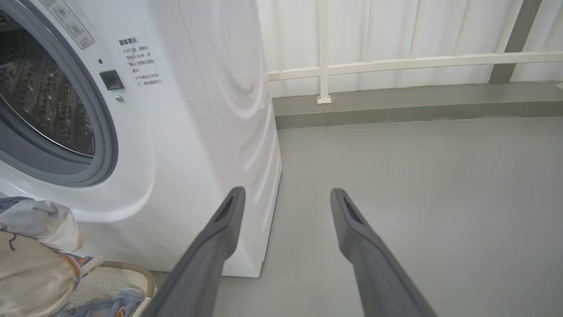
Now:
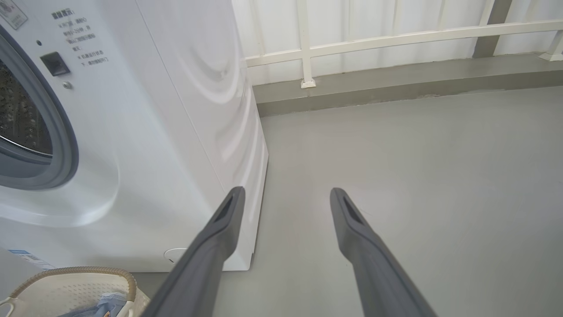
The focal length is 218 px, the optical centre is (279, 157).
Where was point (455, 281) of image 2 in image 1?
[460, 305]
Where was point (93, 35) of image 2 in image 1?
[152, 60]
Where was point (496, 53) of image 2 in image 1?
[512, 79]
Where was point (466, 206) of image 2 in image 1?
[475, 232]
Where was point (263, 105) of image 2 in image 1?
[281, 118]
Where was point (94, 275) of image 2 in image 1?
[115, 270]
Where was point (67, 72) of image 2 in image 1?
[121, 87]
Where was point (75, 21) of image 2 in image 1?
[138, 48]
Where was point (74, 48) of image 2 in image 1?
[133, 70]
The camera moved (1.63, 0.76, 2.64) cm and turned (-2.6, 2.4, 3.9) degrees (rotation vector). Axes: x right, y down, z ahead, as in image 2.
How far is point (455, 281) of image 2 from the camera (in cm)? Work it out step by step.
In image 1: (460, 305)
Lens distortion: too large to triangulate
Depth ≈ 38.2 cm
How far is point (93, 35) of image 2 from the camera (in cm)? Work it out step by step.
In image 1: (152, 60)
Lens distortion: too large to triangulate
Depth ≈ 17.5 cm
